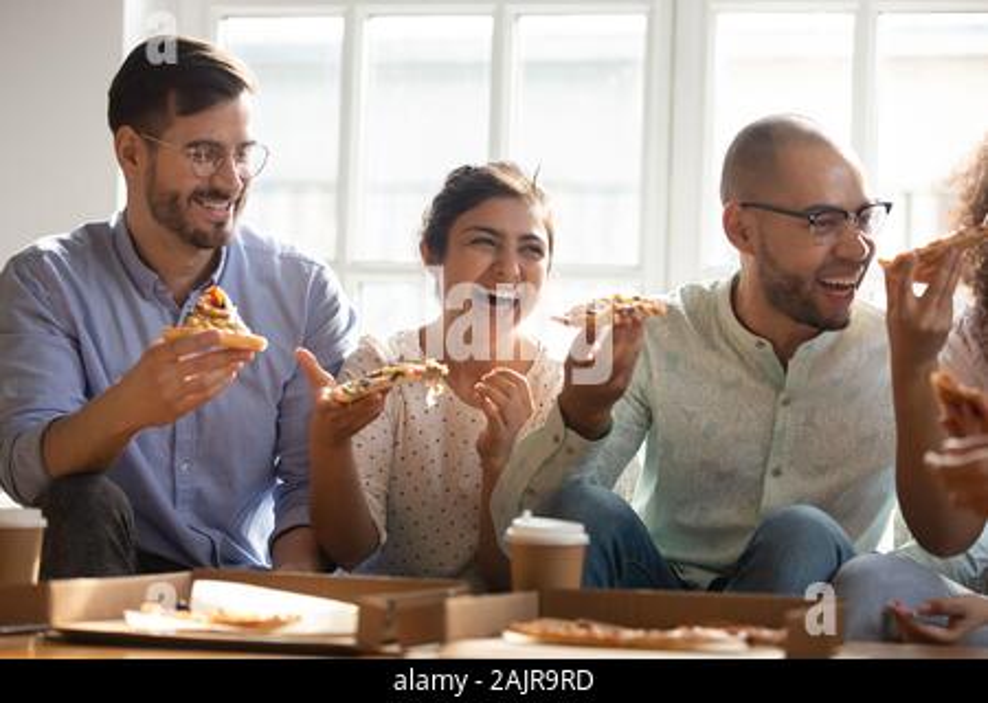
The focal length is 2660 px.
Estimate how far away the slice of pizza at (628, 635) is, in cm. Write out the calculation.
Endpoints: (506, 630), (783, 642)
Real span ~ 21.8 cm
Apparent span = sqrt((783 - 506)**2 + (642 - 630)**2) = 277 px
Distance from the camera = focal length * real span / apparent span = 2660 * 21.8 / 277 = 209.3 cm
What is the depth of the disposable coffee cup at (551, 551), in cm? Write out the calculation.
Endpoints: (504, 542), (588, 542)
Real span ~ 7.0 cm
Apparent span = 588 - 504 = 84 px
Distance from the camera = focal length * real span / apparent span = 2660 * 7.0 / 84 = 221.7 cm
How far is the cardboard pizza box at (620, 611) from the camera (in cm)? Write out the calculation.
Endpoints: (444, 608), (842, 630)
Real span ~ 32.1 cm
Apparent span = sqrt((842 - 444)**2 + (630 - 608)**2) = 399 px
Distance from the camera = focal length * real span / apparent span = 2660 * 32.1 / 399 = 214.0 cm
